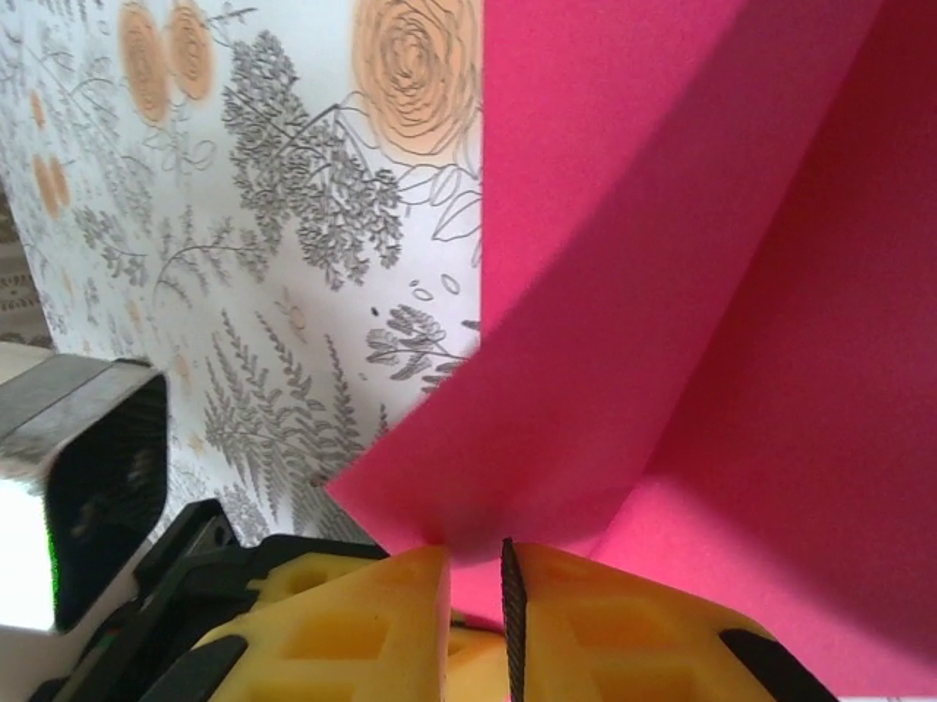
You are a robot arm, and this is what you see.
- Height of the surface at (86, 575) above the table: 74 millimetres.
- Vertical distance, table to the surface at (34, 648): 86 millimetres.
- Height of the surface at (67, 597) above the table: 78 millimetres.
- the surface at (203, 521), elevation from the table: 37 millimetres.
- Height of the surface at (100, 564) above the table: 71 millimetres.
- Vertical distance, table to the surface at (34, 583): 82 millimetres.
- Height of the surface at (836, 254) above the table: 0 millimetres.
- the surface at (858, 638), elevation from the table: 0 millimetres.
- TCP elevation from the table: 32 millimetres.
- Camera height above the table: 85 millimetres.
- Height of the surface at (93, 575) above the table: 73 millimetres.
